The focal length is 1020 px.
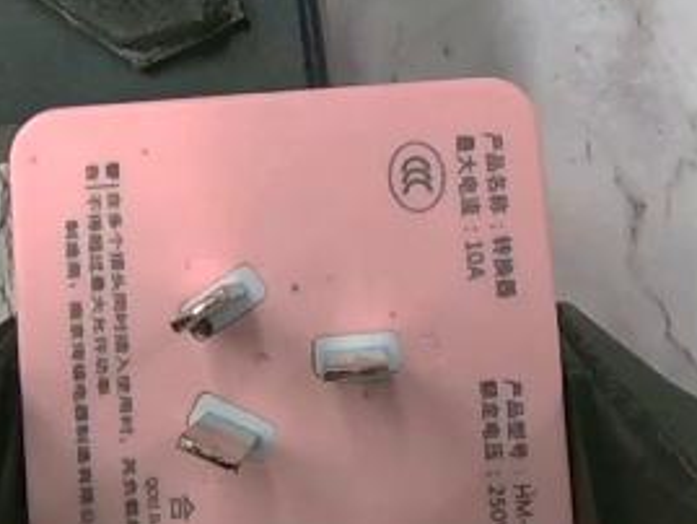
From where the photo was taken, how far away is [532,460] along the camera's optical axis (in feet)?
0.37

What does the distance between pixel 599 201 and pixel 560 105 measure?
0.02m

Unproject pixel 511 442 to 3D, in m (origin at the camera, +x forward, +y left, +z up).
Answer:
(0.112, -0.018, -0.019)

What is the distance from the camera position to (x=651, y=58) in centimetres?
17.3

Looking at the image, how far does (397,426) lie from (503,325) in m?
0.02

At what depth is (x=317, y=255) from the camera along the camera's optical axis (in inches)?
4.41

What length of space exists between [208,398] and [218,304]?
1.0 cm

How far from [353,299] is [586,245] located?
0.08 metres

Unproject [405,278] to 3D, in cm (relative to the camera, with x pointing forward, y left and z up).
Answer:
(11.2, -0.6, -0.2)

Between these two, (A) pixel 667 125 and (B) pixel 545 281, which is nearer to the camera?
(B) pixel 545 281

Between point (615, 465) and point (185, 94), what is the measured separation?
0.06m

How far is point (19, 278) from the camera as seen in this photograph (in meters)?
0.11

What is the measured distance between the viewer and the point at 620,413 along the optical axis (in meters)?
0.10

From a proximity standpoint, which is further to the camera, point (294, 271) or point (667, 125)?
point (667, 125)

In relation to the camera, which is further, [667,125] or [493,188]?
[667,125]

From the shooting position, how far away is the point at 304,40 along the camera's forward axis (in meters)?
0.12

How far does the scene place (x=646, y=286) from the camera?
0.569ft

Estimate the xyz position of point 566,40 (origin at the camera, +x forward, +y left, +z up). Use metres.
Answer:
(0.180, -0.039, 0.040)

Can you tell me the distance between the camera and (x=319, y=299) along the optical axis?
0.11 meters

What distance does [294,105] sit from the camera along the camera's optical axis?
113mm

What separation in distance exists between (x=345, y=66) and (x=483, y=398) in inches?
4.02
